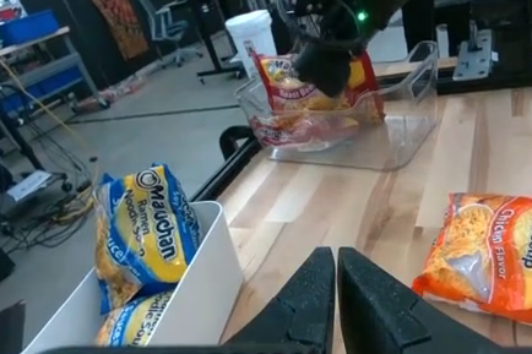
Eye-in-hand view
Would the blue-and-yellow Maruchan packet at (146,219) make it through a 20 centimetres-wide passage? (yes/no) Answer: yes
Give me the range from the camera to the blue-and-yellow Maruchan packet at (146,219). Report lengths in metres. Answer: roughly 0.35 metres
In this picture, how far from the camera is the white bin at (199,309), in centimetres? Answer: roughly 31 centimetres
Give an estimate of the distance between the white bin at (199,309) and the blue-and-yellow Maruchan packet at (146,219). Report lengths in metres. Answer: roughly 0.10 metres
